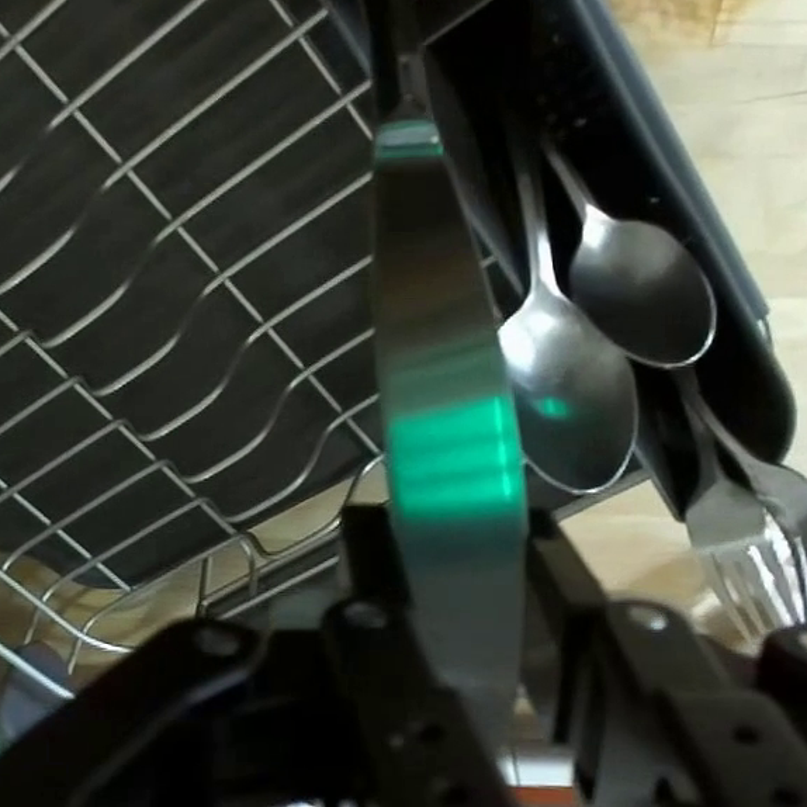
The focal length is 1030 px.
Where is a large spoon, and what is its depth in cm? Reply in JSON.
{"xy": [636, 276], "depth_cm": 30.2}
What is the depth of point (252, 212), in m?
0.42
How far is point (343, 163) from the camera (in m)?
0.41
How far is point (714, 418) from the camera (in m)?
0.36
